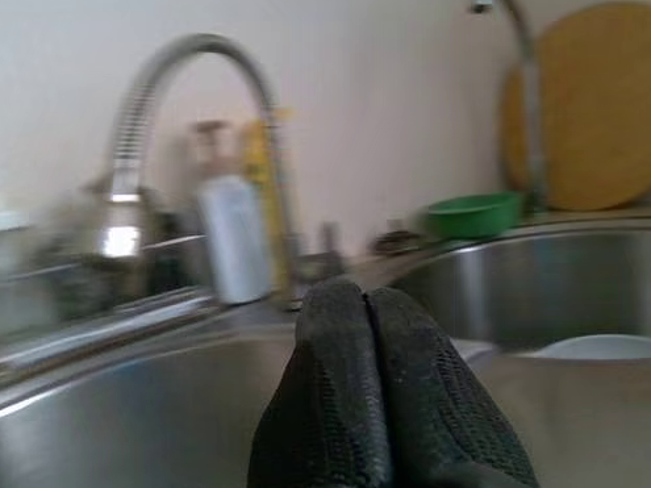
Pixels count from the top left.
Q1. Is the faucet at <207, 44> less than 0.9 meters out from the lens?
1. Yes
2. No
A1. 1. Yes

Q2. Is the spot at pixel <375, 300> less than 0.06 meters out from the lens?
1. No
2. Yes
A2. 1. No

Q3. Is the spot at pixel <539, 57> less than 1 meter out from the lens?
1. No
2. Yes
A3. 2. Yes

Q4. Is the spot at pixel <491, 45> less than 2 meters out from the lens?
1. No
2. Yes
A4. 2. Yes

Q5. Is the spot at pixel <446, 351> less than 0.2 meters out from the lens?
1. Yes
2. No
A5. 1. Yes

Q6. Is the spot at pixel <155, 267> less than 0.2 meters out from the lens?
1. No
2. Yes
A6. 1. No

